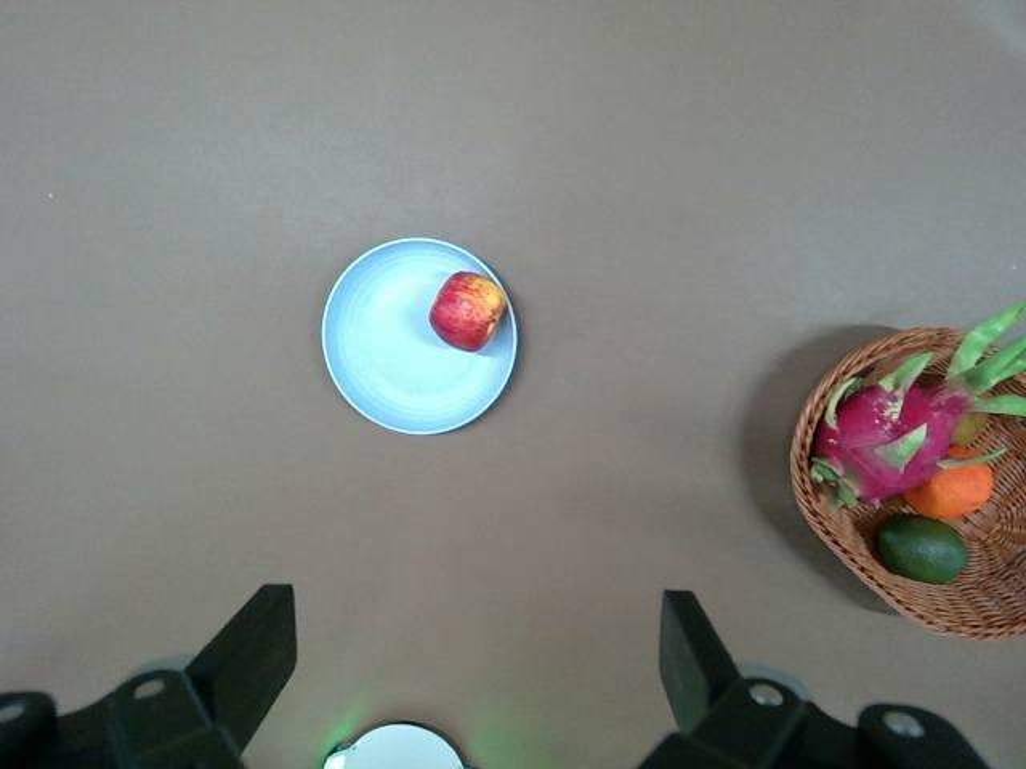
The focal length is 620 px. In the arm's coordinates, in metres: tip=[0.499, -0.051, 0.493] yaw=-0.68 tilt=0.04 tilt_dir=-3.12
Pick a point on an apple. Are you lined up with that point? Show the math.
Apple: pixel (468, 308)
Where the gripper would land: (524, 394)
Gap right in the image ~ -0.047 m
Gap up in the image ~ 0.090 m
Image right, in the arm's axes = (cos(yaw), sin(yaw)) = (cos(-0.68), sin(-0.68)) = (0.778, -0.629)
Image up, in the arm's axes = (-sin(yaw), cos(yaw)) = (0.629, 0.778)
Move = gap right * image right + gap up * image up = -0.047 * (0.778, -0.629) + 0.090 * (0.629, 0.778) = (0.020, 0.100) m
New position = tip + move = (0.499, -0.051) + (0.020, 0.100) = (0.519, 0.049) m
Length of the move = sqrt(0.020**2 + 0.100**2) = 0.102 m
Lined up (within 0.02 m)? 0.102 >= 0.02, so no
